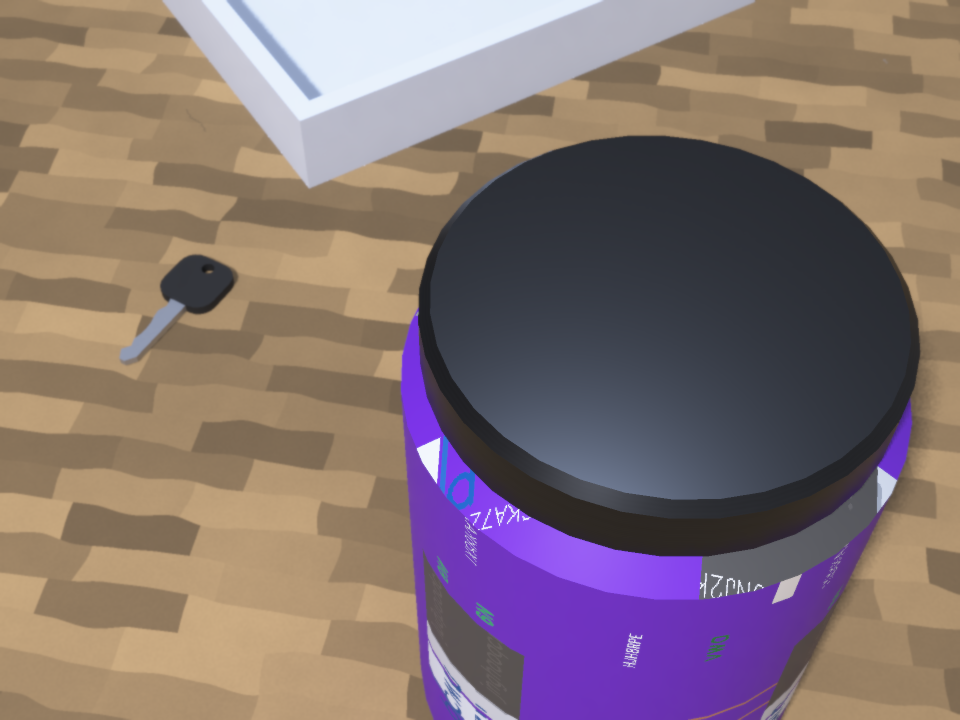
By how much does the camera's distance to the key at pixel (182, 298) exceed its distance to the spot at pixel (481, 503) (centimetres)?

approximately 18.2 centimetres

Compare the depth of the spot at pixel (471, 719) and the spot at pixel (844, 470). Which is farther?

the spot at pixel (471, 719)

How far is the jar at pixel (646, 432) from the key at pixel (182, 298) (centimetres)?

approximately 22.8 centimetres

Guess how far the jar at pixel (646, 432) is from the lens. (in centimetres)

approximately 18.8 centimetres

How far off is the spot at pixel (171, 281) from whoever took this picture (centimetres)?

approximately 38.7 centimetres

